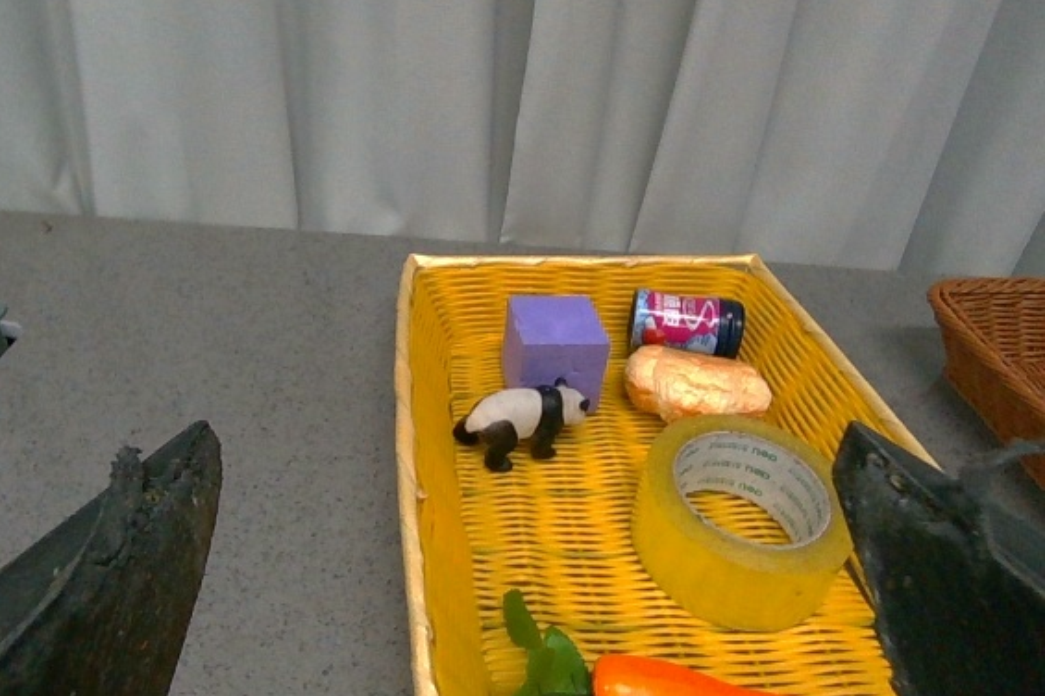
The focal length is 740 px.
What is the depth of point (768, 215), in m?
0.708
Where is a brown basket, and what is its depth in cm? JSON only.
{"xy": [990, 317], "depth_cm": 58.0}
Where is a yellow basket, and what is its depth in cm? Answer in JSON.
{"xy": [540, 530], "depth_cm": 43.1}
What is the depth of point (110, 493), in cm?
8.0
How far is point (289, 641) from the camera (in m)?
0.372
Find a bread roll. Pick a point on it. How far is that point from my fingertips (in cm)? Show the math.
Where the fingertips would meet: pixel (527, 444), depth ~ 10.2 cm
Bread roll: pixel (672, 384), depth ~ 47.5 cm
Ahead = object depth - fingertip depth = 47.5 - 10.2 = 37.3 cm
Right of the fingertips ~ 13.1 cm
Down from the fingertips ~ 2.9 cm
Distance = sqrt(ahead**2 + right**2 + down**2) = sqrt(37.3**2 + 13.1**2 + 2.9**2) = 39.6 cm
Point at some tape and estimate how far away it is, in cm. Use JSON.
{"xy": [735, 582], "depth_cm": 36.2}
